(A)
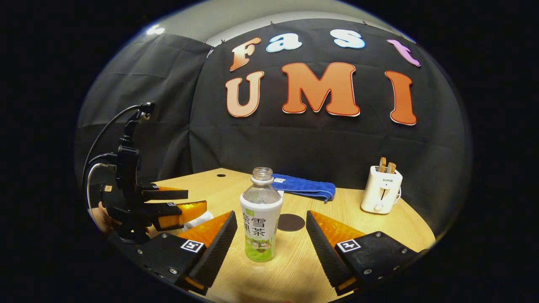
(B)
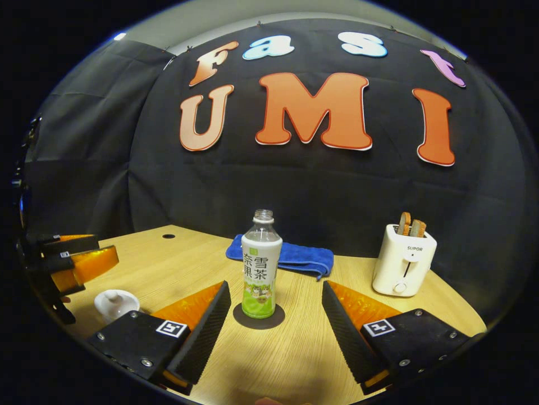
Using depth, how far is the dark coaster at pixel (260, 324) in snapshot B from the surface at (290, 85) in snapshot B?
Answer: The dark coaster at pixel (260, 324) in snapshot B and the surface at (290, 85) in snapshot B sit about 71.3 cm from each other.
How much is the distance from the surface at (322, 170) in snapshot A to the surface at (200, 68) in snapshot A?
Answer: The surface at (322, 170) in snapshot A and the surface at (200, 68) in snapshot A sit about 131.7 cm from each other.
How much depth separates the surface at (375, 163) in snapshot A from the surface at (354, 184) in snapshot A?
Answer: Subtracting the depth of the surface at (375, 163) in snapshot A from that of the surface at (354, 184) in snapshot A gives 7.5 cm.
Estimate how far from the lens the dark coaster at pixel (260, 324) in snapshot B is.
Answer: The depth at the dark coaster at pixel (260, 324) in snapshot B is 24.2 cm.
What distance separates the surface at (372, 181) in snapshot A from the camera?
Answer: Along the camera's viewing axis, the surface at (372, 181) in snapshot A is 34.1 cm out.
